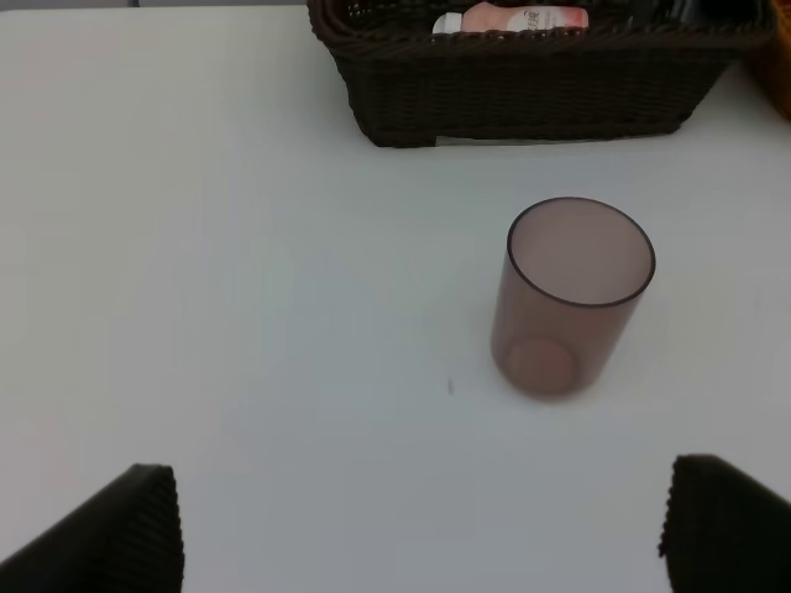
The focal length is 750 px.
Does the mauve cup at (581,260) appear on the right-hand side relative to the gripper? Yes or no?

yes

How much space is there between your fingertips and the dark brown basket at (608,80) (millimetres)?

426 mm

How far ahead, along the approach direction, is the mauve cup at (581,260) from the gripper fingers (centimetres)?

26.3 cm

